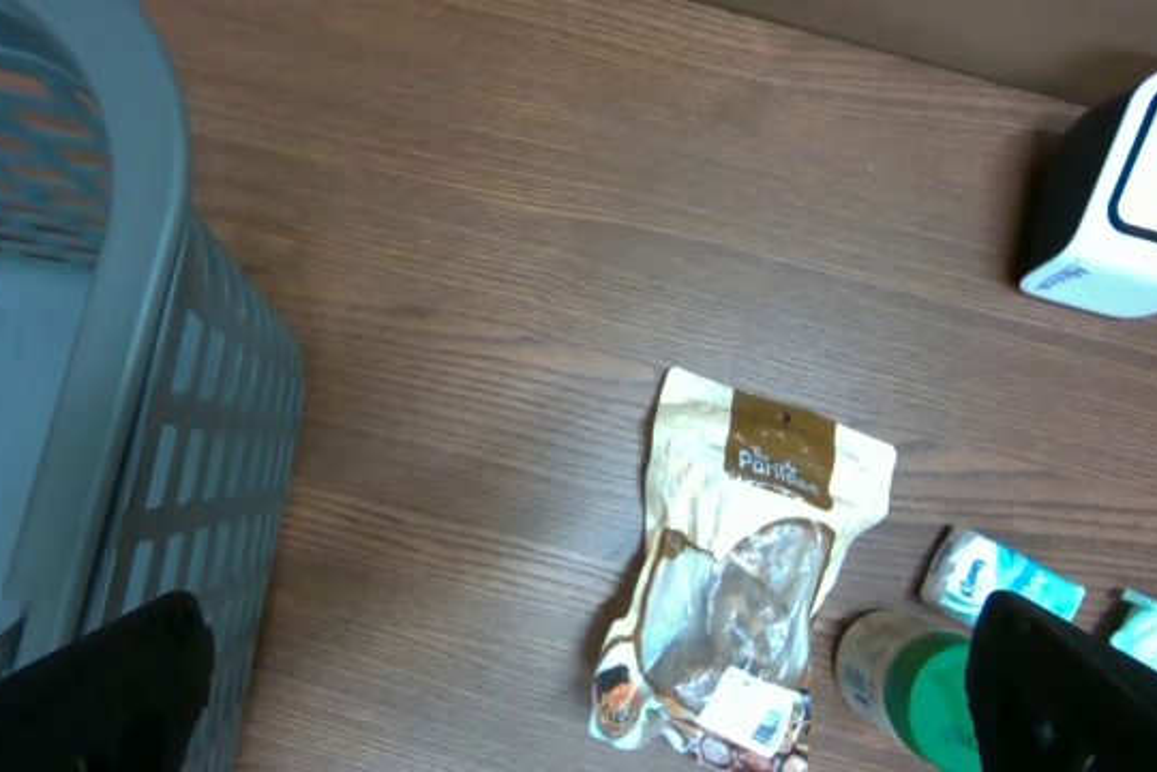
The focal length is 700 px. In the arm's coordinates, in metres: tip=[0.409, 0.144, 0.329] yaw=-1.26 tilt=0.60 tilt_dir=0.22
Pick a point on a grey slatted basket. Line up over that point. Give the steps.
Grey slatted basket: pixel (86, 363)
Going straight down, the gripper lands at: (517, 522)
Offset right in the picture: about -0.099 m
Offset up in the picture: about 0.047 m
Picture right, in the arm's axes = (cos(yaw), sin(yaw)) = (cos(-1.26), sin(-1.26)) = (0.306, -0.952)
Picture up, in the arm's axes = (-sin(yaw), cos(yaw)) = (0.952, 0.306)
Move = offset right * picture right + offset up * picture up = -0.099 * (0.306, -0.952) + 0.047 * (0.952, 0.306) = (0.014, 0.109) m
New position = tip + move = (0.409, 0.144) + (0.014, 0.109) = (0.423, 0.253) m
Distance to move = sqrt(0.014^2 + 0.109^2) = 0.110 m
Already lined up (within 0.02 m)? 0.110 >= 0.02, so no
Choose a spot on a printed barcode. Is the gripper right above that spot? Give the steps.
Printed barcode: pixel (768, 730)
Going straight down, the gripper lands at: (517, 522)
Offset right in the picture: about 0.141 m
Offset up in the picture: about -0.113 m
Picture right, in the arm's axes = (cos(yaw), sin(yaw)) = (cos(-1.26), sin(-1.26)) = (0.306, -0.952)
Picture up, in the arm's axes = (-sin(yaw), cos(yaw)) = (0.952, 0.306)
Move = offset right * picture right + offset up * picture up = 0.141 * (0.306, -0.952) + (-0.113) * (0.952, 0.306) = (-0.064, -0.169) m
New position = tip + move = (0.409, 0.144) + (-0.064, -0.169) = (0.345, -0.025) m
Distance to move = sqrt((-0.064)^2 + (-0.169)^2) = 0.181 m
Lined up (within 0.02 m)? 0.181 >= 0.02, so no
